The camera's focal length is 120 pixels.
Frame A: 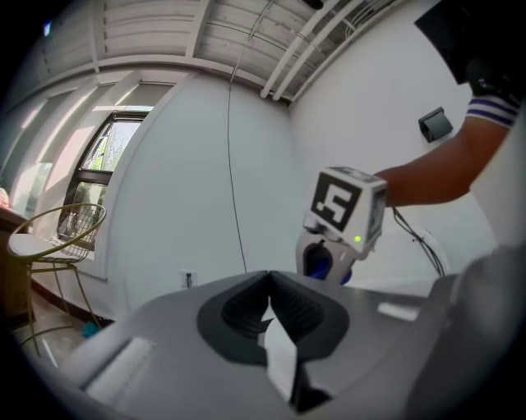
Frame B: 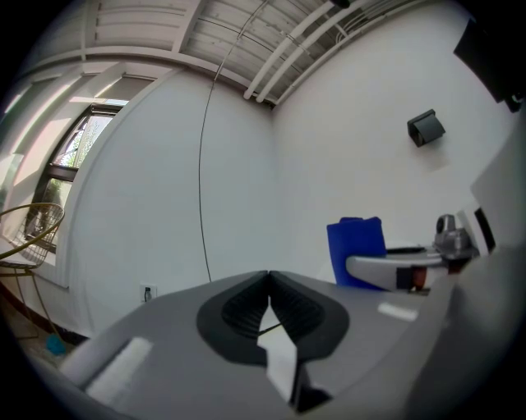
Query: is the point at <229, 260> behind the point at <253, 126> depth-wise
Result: no
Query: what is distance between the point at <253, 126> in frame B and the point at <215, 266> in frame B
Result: 141.4 centimeters
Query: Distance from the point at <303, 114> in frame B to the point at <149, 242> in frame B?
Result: 165.9 centimeters
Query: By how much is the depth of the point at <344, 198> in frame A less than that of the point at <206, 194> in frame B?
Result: 62.4 centimeters
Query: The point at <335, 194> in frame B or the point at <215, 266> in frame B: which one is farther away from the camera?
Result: the point at <335, 194> in frame B
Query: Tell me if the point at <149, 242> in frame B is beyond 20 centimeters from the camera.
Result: yes
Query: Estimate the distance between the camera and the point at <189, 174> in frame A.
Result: 72.8 centimeters
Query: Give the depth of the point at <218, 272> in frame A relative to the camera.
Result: 65.6 centimeters
